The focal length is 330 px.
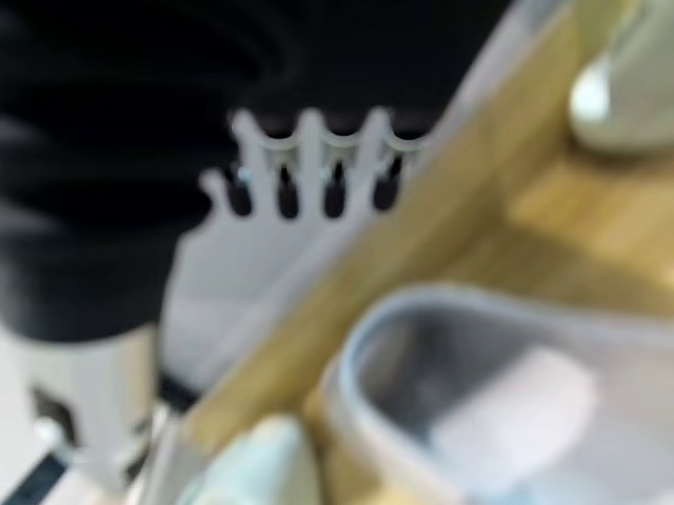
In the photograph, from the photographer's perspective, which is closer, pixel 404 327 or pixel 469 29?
pixel 469 29

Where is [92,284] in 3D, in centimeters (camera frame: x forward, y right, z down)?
(6.5, -4.5, 0.3)

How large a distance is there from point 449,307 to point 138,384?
0.16m

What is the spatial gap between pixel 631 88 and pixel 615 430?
20.4cm

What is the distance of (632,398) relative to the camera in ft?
0.51

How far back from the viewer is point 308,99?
71 mm

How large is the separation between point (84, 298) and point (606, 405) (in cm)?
21.5

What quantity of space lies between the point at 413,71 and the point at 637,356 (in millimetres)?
181

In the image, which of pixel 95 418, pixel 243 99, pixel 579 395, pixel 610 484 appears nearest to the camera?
pixel 243 99

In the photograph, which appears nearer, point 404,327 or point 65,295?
point 65,295

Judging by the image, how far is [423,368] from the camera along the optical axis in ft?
0.68

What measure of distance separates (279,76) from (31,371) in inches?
3.37

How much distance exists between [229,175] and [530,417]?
0.620 feet

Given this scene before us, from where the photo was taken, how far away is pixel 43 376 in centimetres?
7.7

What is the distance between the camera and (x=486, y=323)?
189 mm

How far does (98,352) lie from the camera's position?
0.252 ft

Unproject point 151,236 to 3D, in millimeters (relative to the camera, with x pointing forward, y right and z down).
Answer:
(62, -32, -6)

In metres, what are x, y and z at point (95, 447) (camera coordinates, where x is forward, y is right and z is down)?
(0.105, -0.072, 0.057)

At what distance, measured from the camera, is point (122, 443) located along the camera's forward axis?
0.368ft

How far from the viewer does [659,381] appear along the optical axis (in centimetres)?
15.1

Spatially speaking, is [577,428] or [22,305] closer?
[22,305]

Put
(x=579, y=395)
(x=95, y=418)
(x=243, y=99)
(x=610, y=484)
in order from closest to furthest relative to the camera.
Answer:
1. (x=243, y=99)
2. (x=95, y=418)
3. (x=610, y=484)
4. (x=579, y=395)

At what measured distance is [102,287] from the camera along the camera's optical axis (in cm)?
6.6
